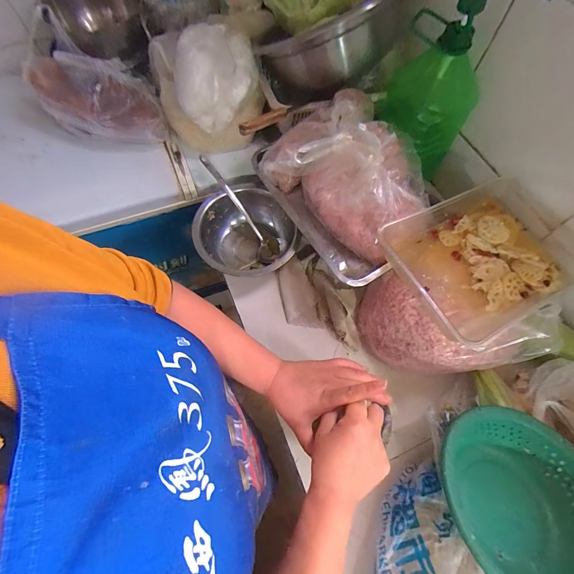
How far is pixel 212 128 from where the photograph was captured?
0.67 metres

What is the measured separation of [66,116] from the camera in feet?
2.26

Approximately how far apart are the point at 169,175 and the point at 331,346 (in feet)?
1.85

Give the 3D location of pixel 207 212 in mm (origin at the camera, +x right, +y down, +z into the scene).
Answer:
(-175, -165, 685)

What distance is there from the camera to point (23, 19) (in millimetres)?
703

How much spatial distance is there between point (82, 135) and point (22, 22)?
0.29 m

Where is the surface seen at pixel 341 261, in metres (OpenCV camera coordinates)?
(0.108, -0.050, 0.608)

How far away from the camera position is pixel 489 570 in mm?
341

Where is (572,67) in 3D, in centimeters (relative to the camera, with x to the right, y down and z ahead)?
(42.9, -33.1, 46.5)

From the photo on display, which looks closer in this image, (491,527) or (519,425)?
(491,527)

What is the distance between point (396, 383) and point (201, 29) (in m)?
0.78

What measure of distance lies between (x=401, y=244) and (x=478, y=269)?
139mm

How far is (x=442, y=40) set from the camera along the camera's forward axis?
1.806 feet

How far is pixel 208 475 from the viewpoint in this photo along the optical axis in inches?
9.59

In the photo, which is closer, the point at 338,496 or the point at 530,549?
the point at 338,496

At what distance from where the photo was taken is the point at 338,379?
0.44 meters

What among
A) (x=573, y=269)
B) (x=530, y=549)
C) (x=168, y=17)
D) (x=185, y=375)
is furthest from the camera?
(x=168, y=17)

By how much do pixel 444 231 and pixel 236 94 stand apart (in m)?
0.51

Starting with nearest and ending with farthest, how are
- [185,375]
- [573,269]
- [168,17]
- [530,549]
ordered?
[185,375]
[530,549]
[573,269]
[168,17]

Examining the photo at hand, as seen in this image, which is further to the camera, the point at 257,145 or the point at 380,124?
the point at 257,145

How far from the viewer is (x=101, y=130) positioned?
69.6cm

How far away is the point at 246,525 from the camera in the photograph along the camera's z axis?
255 mm

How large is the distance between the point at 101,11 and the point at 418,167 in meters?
0.95
